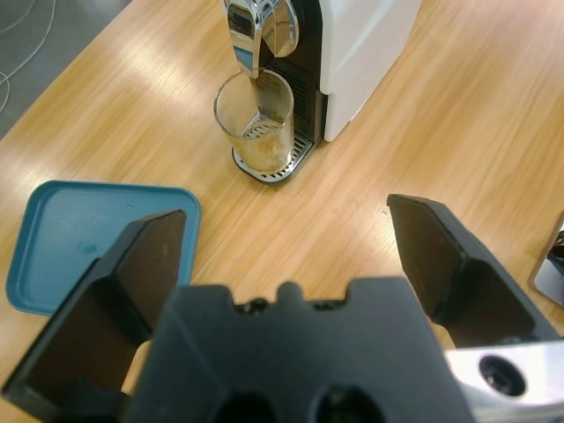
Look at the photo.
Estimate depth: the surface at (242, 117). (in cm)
Close to 29.6 centimetres.

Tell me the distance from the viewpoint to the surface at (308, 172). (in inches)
13.1 inches.

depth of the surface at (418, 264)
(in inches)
The depth is 3.8 inches.

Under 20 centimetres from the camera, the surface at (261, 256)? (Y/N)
N.

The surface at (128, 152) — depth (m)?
Somewhere near 0.358 metres.

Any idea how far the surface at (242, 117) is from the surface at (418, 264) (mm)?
Estimated: 262 millimetres.

